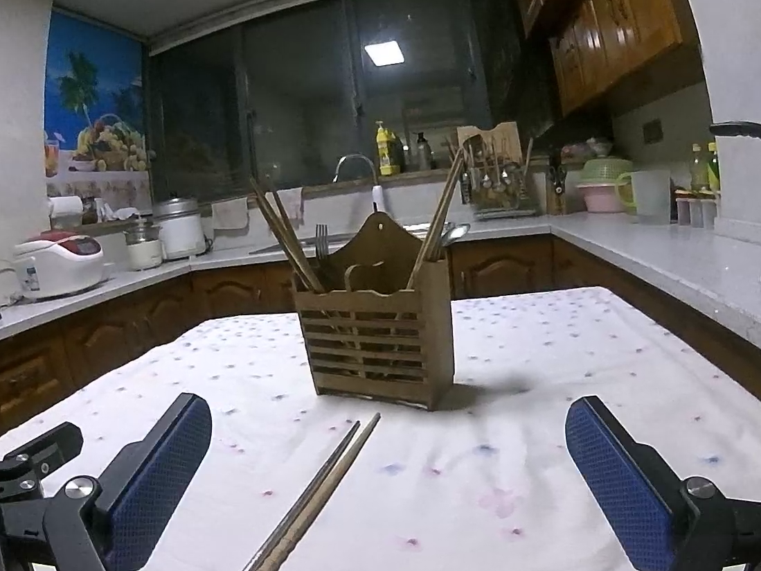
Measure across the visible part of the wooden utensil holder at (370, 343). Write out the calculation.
Actual size ≈ 15.2 cm
Opposite edges: (307, 354), (451, 332)
Size in the image = sqrt((451 - 307)^2 + (354 - 332)^2) = 146 px
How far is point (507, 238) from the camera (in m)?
1.405
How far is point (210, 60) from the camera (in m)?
2.211
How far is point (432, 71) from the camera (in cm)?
202.6
